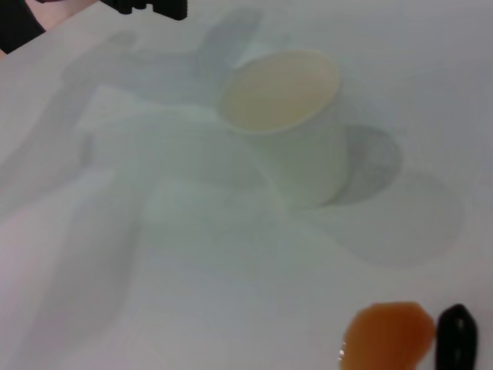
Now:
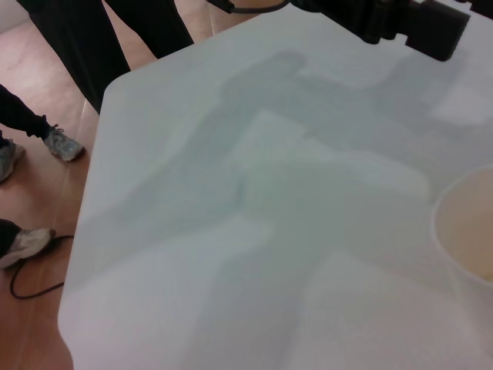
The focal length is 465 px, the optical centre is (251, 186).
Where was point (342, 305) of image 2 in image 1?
[188, 207]
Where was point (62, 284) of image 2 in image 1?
out of view
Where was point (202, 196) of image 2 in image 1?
[65, 157]
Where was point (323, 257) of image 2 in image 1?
[173, 178]
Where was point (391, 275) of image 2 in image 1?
[224, 176]
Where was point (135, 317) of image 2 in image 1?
[14, 266]
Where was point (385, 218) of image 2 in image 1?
[218, 137]
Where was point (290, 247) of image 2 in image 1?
[145, 177]
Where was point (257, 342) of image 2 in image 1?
[122, 253]
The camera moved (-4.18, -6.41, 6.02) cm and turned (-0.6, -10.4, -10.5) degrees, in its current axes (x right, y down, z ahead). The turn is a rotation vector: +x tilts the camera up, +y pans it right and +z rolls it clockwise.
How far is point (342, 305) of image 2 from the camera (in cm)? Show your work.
In image 1: (188, 207)
Lens distortion: small
Without the rotation = (188, 207) rotated by (0.6, 10.4, 10.5) degrees = (270, 198)
Parallax in y = 198 - 305 = -107 px
Pixels from centre = 198 - 186 = 12 px
Depth = (focal length · move down - pixels from centre · move ahead) / parallax = (465 · (-6.41) - 12 · 6.02) / (-107) = (-2980.65 - 72.24) / (-107) = -3052.89 / (-107) = 28.5 cm
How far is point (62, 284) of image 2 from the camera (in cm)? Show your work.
In image 1: out of view, so can't triangulate
Depth ≈ 158.2 cm
